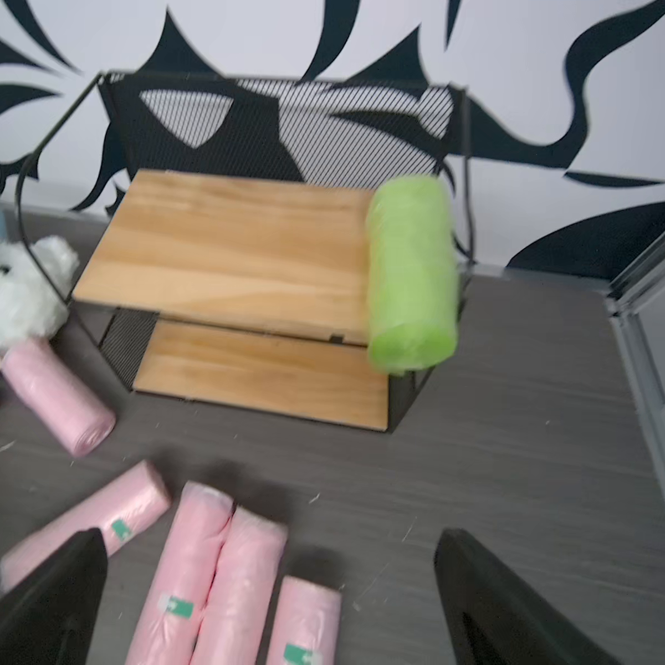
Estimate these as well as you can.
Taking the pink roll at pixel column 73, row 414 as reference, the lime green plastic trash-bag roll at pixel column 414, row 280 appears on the right side in the photo.
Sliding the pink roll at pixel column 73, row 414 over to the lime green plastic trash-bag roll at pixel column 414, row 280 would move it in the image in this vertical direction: up.
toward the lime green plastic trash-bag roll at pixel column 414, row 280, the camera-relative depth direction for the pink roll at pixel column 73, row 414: closer
